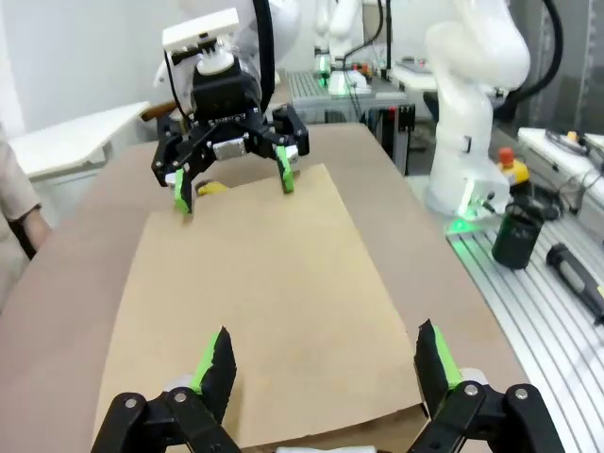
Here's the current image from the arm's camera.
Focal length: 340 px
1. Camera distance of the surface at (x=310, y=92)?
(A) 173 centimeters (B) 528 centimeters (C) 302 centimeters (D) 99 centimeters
A
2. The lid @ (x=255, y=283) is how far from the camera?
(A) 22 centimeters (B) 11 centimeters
A
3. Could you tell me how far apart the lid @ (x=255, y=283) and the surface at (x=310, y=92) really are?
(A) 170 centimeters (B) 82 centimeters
A
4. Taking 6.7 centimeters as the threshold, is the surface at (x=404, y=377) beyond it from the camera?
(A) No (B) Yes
B
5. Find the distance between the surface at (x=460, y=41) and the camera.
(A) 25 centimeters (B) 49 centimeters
B
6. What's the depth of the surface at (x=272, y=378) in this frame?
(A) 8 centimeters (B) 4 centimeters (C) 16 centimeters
C
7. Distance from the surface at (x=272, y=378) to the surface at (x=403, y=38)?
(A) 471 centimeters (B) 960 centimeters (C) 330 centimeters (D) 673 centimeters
C
